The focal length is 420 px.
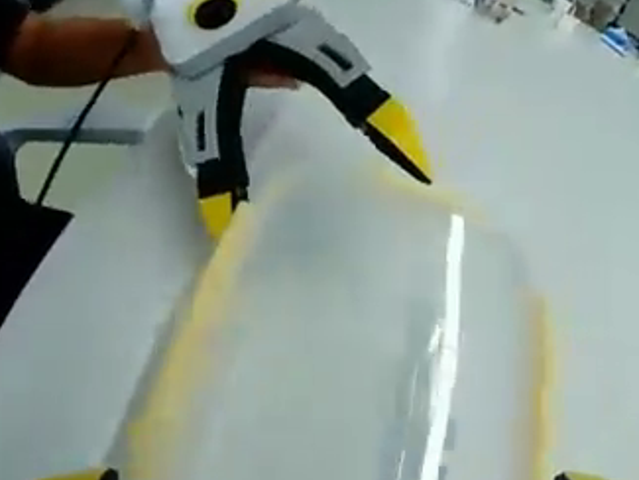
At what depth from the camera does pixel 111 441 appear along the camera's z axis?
0.555 feet

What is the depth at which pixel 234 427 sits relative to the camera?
188 mm

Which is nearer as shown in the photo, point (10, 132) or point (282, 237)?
point (282, 237)

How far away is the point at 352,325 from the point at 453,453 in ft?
0.311

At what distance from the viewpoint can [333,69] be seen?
0.758 ft

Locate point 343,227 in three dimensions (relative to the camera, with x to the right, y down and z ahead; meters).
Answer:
(0.017, -0.009, 0.292)

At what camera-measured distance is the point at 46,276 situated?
0.221m

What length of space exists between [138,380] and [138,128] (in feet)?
1.080

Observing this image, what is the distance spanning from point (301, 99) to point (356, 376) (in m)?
0.283

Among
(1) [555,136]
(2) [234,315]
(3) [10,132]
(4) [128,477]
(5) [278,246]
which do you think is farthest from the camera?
(1) [555,136]

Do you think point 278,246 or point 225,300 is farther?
point 278,246

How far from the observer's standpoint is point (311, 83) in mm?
247

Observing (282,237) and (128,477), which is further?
(282,237)

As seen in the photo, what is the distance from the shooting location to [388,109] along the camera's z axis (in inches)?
8.94

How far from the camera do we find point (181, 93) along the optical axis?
0.241 metres

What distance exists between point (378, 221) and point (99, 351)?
8.18 inches

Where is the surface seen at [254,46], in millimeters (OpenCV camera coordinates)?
(-41, -122, 239)

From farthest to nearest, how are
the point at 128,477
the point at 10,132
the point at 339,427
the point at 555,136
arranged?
the point at 555,136
the point at 10,132
the point at 339,427
the point at 128,477

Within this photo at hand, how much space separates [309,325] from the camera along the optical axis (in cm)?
23.5

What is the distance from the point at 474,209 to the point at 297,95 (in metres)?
0.204

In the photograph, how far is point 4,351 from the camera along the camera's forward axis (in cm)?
18.4

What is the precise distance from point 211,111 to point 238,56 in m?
0.040

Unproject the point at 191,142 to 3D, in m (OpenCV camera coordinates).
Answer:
(-0.077, -0.061, 0.240)
